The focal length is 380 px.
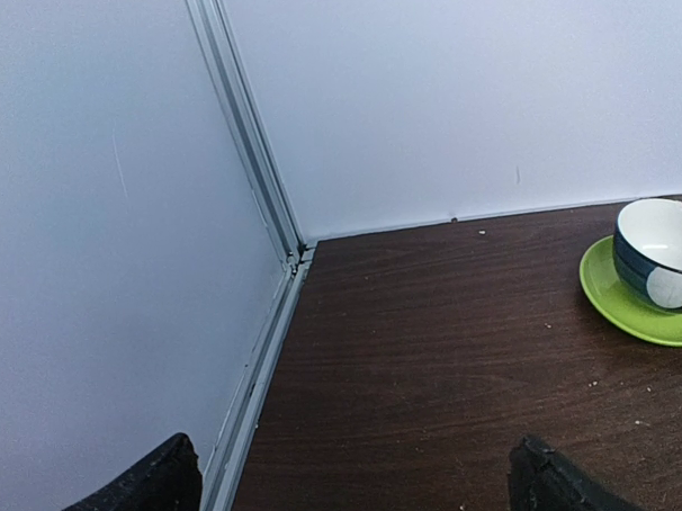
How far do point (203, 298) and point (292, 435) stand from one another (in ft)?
0.448

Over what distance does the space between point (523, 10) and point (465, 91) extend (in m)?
0.119

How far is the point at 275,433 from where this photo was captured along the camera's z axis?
0.258 m

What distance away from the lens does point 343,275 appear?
0.411 meters

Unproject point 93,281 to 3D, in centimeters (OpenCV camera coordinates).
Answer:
(-15.3, 1.5, 20.1)

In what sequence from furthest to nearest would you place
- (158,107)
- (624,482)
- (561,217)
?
(561,217) → (158,107) → (624,482)

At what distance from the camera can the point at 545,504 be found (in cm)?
6.9

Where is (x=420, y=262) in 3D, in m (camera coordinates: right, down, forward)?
(0.083, 0.008, 0.392)

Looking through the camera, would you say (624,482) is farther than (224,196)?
No

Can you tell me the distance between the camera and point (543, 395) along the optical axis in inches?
8.82

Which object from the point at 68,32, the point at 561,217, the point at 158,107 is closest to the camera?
the point at 68,32

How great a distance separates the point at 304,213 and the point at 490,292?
0.865ft

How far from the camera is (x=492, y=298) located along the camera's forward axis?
12.55 inches

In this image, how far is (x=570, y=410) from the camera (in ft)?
0.679

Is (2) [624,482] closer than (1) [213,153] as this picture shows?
Yes

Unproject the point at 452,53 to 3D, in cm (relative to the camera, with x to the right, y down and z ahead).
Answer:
(12.1, -22.1, 36.1)

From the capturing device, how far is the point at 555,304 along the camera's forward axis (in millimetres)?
290

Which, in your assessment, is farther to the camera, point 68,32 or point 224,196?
point 224,196

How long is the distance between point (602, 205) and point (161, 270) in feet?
1.588

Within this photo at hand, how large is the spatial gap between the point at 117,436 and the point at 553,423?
27.7 centimetres

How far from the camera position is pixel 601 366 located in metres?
0.225

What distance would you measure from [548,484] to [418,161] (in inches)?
15.99

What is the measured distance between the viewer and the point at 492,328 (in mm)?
291
